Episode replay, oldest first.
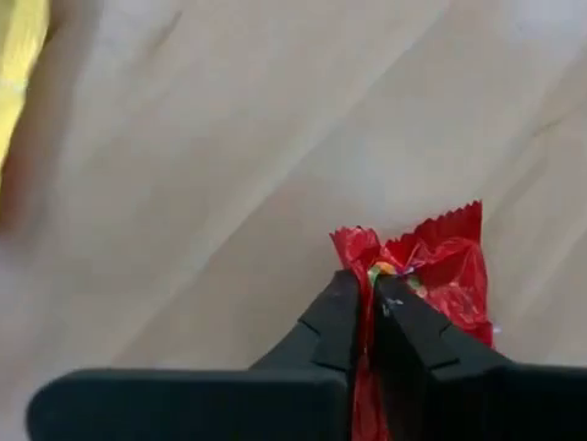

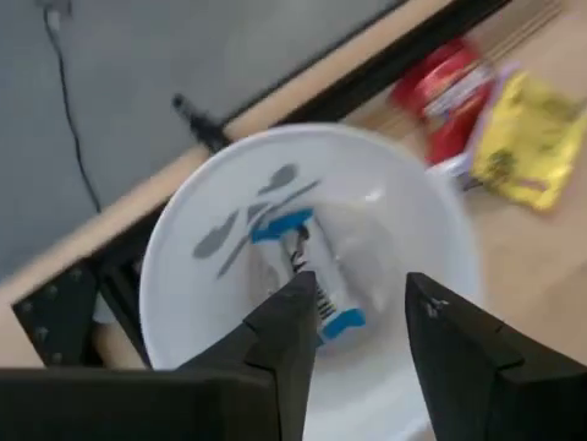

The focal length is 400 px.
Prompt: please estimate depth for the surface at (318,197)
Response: 10.5in

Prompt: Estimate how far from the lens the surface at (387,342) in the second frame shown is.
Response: 10.7in

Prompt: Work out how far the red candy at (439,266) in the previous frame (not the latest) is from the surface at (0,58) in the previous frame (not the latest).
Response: 5.3in

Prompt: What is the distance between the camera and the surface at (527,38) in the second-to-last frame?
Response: 5.4in

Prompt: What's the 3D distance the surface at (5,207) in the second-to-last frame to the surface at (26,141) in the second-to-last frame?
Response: 0.8in

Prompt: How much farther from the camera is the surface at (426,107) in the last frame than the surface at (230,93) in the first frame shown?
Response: 5.7in

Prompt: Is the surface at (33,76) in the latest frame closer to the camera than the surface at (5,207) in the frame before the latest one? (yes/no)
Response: no

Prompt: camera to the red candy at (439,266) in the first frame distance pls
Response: 4.7in

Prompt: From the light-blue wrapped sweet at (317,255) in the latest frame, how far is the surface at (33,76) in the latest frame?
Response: 56.2in

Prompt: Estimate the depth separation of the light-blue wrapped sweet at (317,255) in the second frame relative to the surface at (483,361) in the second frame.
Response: 8.0in

